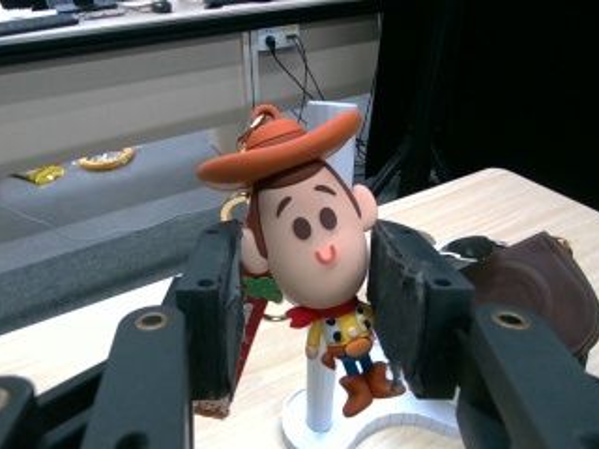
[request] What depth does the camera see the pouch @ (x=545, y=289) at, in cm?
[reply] around 29.1 cm
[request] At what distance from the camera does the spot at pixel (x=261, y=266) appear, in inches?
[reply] around 4.1 in
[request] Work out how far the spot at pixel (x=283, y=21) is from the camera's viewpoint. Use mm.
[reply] around 1097 mm
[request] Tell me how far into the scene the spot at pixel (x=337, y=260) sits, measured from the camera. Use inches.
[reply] around 3.7 in
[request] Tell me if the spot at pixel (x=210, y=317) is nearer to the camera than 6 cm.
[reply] no
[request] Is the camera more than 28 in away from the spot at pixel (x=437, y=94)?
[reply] yes
